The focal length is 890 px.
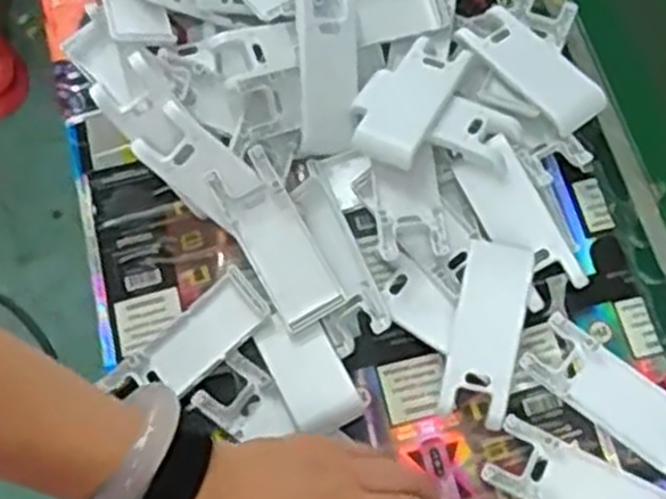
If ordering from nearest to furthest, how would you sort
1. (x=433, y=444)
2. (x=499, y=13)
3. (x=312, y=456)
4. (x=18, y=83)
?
1. (x=312, y=456)
2. (x=433, y=444)
3. (x=499, y=13)
4. (x=18, y=83)

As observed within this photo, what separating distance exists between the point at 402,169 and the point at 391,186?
0.043ft

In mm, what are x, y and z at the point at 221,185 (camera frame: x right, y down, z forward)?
(-65, -38, 518)

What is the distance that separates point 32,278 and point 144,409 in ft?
3.368

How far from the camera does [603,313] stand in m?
0.516

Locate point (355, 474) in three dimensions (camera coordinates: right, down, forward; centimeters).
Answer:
(1.1, 10.9, 43.7)

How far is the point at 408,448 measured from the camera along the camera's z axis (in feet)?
1.665

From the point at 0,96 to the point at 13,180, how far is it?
0.556 ft

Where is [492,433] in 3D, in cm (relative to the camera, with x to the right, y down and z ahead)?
(9.1, 10.5, 50.9)

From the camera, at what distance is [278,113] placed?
0.546m

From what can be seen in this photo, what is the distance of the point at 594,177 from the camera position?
54.8cm

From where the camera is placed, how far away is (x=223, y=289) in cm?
52.6

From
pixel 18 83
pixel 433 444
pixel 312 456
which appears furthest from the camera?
pixel 18 83

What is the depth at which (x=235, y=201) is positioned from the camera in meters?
0.521

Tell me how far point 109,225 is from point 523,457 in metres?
0.289

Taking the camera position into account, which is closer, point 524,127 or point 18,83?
point 524,127

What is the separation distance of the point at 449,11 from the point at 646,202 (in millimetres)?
177

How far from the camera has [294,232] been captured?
53.0 centimetres

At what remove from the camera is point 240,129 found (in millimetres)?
538

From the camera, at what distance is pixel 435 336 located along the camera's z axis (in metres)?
0.507

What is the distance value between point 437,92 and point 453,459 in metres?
0.215

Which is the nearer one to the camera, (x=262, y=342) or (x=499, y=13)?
(x=262, y=342)

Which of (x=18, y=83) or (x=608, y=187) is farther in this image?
(x=18, y=83)
